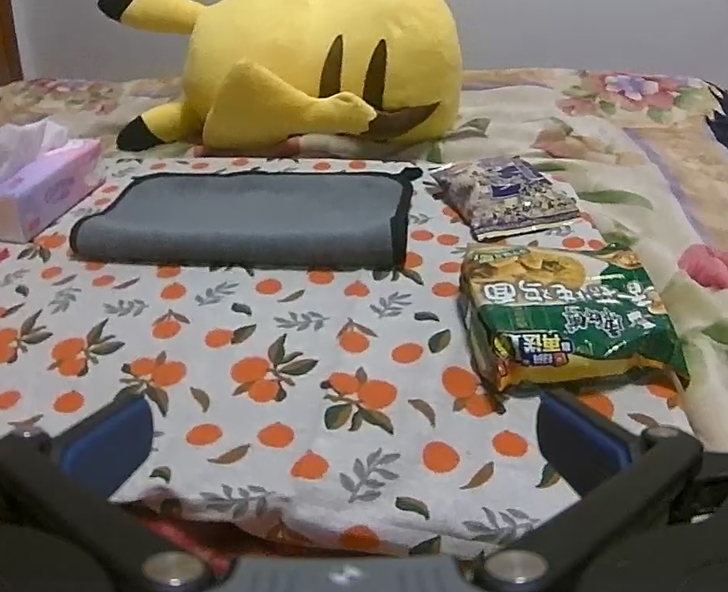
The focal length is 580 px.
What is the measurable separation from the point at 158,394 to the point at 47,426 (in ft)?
0.249

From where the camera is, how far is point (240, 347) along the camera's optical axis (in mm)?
392

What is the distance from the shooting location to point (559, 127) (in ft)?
2.653

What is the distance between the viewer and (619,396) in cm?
34.6

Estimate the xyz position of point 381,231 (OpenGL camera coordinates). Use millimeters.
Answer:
(14, 52, -468)

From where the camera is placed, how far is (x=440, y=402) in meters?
0.342

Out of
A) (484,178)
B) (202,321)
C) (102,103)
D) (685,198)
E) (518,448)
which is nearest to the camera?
(518,448)

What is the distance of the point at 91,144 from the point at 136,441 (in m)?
0.584

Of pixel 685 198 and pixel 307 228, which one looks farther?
pixel 685 198

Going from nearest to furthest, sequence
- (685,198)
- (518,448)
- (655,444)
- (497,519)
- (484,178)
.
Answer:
1. (655,444)
2. (497,519)
3. (518,448)
4. (484,178)
5. (685,198)

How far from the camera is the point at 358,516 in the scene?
28.0 cm

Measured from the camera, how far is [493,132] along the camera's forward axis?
79.7 centimetres

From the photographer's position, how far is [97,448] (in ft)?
0.330

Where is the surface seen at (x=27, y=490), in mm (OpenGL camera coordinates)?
(-47, -28, -70)

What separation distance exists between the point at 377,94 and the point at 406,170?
0.134 meters

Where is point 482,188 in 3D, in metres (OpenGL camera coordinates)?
(0.112, 0.101, -0.537)

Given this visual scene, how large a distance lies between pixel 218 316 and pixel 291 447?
0.141 meters

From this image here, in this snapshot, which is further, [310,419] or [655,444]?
[310,419]

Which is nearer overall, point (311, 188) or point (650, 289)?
point (650, 289)

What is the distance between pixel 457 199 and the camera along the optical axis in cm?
55.7

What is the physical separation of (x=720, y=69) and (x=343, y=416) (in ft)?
6.233

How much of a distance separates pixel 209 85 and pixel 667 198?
23.30 inches

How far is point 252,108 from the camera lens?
2.187 ft
